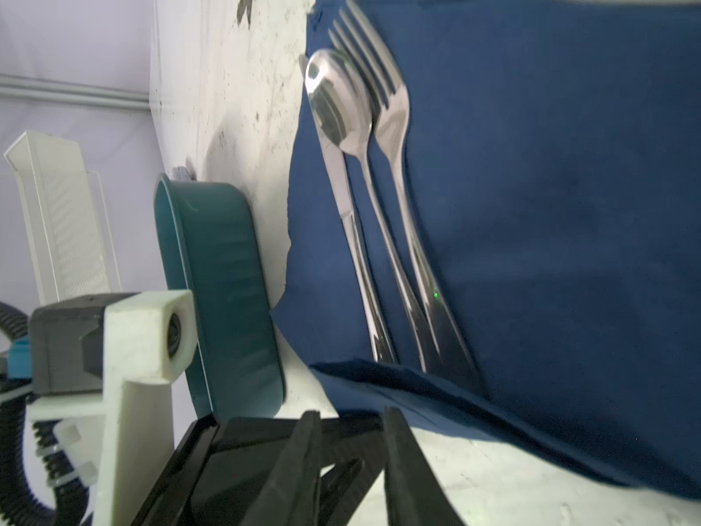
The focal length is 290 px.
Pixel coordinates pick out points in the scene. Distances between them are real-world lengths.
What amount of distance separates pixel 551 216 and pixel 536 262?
0.044 feet

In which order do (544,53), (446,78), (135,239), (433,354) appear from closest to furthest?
1. (544,53)
2. (446,78)
3. (433,354)
4. (135,239)

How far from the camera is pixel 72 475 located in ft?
0.38

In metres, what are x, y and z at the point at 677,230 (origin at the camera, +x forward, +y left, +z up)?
(0.065, -0.072, 0.007)

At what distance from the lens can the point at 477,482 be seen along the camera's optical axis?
0.426ft

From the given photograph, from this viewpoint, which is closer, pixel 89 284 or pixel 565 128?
pixel 565 128

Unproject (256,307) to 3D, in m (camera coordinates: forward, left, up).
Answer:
(0.259, 0.083, -0.036)

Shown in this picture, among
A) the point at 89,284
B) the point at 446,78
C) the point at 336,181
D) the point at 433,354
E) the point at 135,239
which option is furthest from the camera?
the point at 135,239

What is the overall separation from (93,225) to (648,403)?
67.8 centimetres

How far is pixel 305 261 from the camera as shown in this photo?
0.664 ft

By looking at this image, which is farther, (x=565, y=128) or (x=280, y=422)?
(x=280, y=422)

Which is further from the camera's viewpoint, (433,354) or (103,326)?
(433,354)

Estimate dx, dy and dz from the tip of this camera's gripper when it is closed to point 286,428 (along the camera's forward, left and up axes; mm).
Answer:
(48, 29, -26)

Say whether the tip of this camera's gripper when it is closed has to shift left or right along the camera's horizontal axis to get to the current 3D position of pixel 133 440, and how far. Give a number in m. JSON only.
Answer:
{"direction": "left", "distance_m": 0.079}

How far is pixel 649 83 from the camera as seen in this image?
0.210ft

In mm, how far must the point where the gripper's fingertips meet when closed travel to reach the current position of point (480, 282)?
64

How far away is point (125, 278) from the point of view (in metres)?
0.61

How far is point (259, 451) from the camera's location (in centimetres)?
13.0

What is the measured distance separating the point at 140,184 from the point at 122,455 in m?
0.71

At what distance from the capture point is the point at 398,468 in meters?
0.07

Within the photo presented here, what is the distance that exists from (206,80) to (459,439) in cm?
37.8

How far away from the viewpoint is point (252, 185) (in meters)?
0.27

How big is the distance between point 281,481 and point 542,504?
100 mm

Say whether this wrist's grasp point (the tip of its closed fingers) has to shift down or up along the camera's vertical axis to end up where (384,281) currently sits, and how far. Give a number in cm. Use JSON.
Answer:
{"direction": "up", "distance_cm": 3.9}

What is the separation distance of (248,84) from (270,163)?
65 millimetres

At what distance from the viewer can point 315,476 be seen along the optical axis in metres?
0.09

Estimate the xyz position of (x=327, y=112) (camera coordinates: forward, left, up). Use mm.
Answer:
(142, 12, 69)
